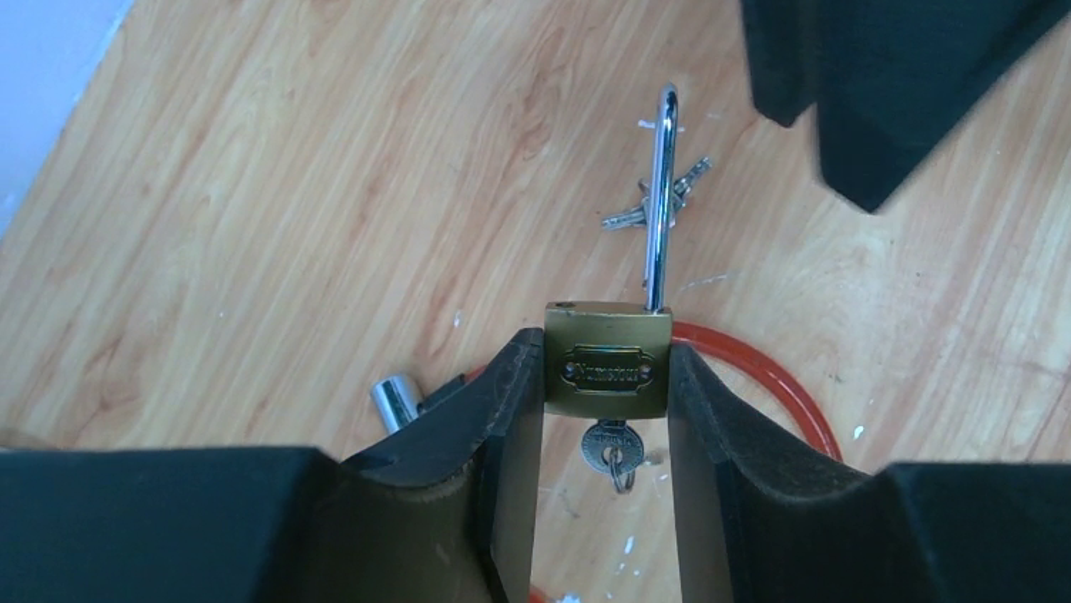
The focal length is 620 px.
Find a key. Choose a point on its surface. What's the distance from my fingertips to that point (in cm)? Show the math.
Where the fingertips would meet: at (608, 351), depth ≈ 14.9 cm
Key: at (611, 442), depth ≈ 15.2 cm
Forward = object depth - fingertip depth = 15.2 - 14.9 = 0.3 cm
Right of the fingertips ≈ 0.1 cm
Down from the fingertips ≈ 2.3 cm
Total distance = sqrt(forward^2 + right^2 + down^2) = sqrt(0.3^2 + 0.1^2 + 2.3^2) = 2.3 cm
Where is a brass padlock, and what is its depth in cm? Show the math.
Pixel: (607, 338)
Opposite edges: (608, 302), (608, 418)
Apparent size = 418 - 302 = 116 px
True size ≈ 2.7 cm
Depth = focal length * true size / apparent size = 620 * 2.7 / 116 = 14.4 cm
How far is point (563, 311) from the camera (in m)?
0.140
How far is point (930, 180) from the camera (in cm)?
30.3
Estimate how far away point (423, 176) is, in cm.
36.9
